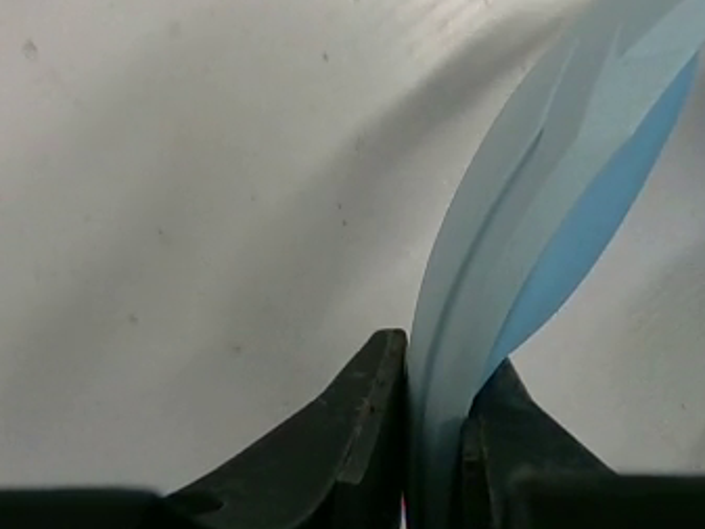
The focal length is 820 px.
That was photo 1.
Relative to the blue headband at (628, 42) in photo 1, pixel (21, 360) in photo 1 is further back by 0.132 m.
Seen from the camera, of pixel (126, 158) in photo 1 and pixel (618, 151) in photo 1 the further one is pixel (126, 158) in photo 1.
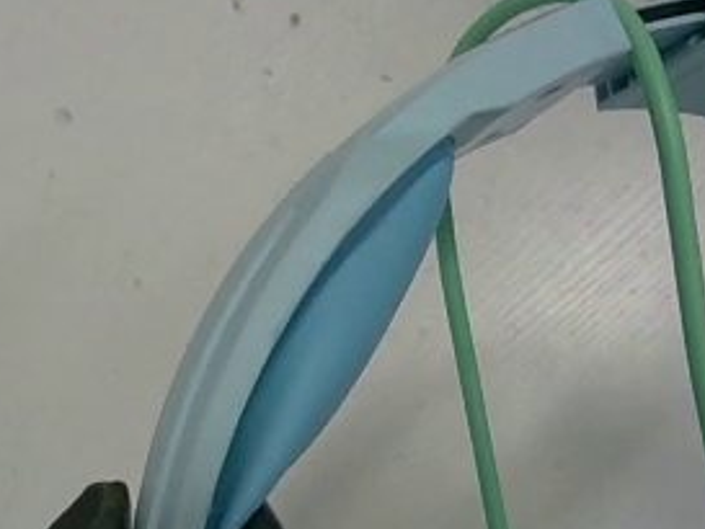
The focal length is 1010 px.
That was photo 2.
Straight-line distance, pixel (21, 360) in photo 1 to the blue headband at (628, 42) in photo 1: 0.186 m.
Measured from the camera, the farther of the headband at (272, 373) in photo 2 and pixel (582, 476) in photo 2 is pixel (582, 476) in photo 2.
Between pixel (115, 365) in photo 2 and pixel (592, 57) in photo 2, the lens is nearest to pixel (592, 57) in photo 2.
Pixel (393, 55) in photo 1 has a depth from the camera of 0.209 m.
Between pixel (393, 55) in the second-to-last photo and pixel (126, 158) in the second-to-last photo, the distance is 0.073 m.
